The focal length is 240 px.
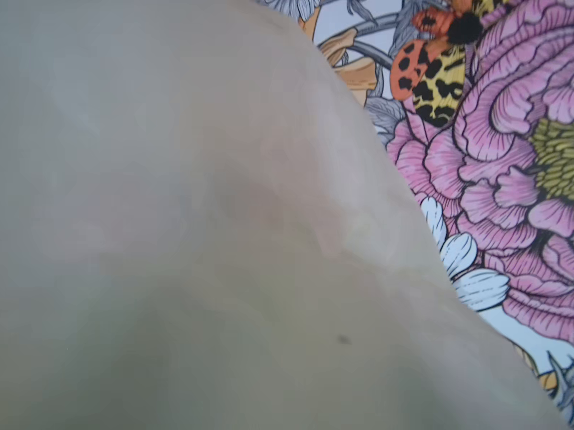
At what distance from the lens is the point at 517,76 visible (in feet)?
0.76

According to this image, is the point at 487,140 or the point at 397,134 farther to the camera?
the point at 397,134

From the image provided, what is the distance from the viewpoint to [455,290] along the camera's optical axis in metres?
0.29

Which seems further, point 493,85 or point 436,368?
point 493,85

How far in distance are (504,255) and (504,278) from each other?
0.03 meters

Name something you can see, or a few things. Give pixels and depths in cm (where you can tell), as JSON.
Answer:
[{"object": "spotted moth", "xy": [423, 81], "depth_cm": 27.5}, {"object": "pink peony", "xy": [520, 208], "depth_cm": 24.6}, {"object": "wall", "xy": [542, 337], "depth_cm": 25.4}, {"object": "plastic bag", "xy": [162, 223]}]

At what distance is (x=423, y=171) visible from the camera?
0.29 m

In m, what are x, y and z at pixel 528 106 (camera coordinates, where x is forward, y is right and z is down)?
(0.231, 0.216, -0.091)

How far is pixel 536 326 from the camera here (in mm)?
255

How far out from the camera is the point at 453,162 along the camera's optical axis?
27.1cm

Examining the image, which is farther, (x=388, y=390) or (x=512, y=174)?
(x=512, y=174)

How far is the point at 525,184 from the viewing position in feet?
0.79

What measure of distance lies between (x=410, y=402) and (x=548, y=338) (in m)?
0.29

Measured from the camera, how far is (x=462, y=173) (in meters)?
0.27

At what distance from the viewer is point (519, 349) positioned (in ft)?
0.88

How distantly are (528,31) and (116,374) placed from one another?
40.9 centimetres

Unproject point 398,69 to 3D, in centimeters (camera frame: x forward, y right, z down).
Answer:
(28.7, 12.5, -15.3)

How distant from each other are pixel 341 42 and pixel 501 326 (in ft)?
1.20
